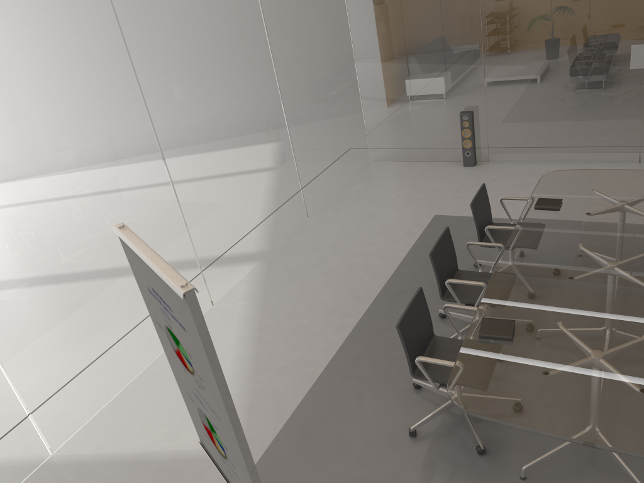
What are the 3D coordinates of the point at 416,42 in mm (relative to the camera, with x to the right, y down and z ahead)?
(1177, -2492, 6984)

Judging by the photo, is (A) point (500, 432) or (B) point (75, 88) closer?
(A) point (500, 432)

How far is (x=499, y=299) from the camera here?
135 inches

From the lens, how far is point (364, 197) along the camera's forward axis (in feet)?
23.1

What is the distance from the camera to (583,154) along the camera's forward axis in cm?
667

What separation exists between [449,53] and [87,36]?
4405 mm

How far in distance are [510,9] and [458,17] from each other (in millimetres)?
595

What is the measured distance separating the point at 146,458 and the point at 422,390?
1947 millimetres

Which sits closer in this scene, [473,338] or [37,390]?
[473,338]

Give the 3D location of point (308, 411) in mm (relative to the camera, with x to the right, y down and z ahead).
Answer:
(-95, 1191, 3903)

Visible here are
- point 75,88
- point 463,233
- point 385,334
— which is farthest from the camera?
point 463,233

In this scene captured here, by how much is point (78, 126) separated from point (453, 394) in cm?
312

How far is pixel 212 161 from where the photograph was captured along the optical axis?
5230mm

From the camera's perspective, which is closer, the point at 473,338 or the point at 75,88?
the point at 473,338

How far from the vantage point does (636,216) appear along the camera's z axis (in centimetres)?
399

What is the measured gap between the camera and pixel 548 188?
4.64m

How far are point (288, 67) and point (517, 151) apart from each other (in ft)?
10.0

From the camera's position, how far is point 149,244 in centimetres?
465

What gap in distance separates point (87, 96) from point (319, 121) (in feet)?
10.8

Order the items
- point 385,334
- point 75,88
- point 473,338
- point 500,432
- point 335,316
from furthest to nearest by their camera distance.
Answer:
point 335,316, point 385,334, point 75,88, point 500,432, point 473,338

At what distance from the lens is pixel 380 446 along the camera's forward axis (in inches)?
138

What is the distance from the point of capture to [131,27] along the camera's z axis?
170 inches

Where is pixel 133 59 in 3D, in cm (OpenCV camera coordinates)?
(-147, -142, 436)
